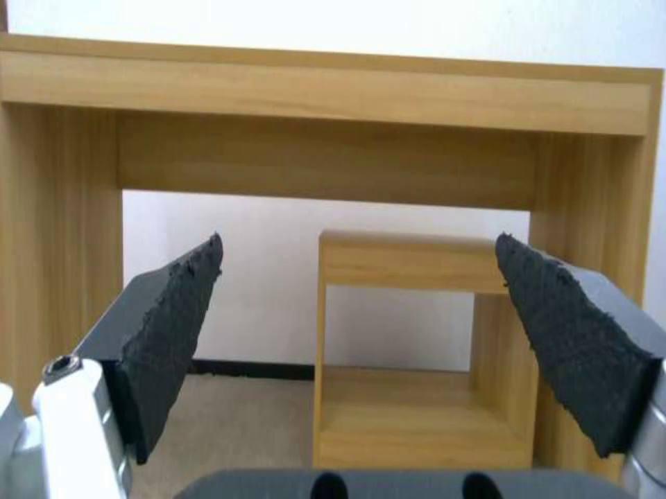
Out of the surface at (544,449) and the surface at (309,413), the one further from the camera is the surface at (309,413).
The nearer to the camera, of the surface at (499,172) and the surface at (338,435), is the surface at (338,435).
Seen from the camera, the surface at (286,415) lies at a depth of 44 inches.
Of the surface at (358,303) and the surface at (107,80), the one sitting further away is the surface at (358,303).
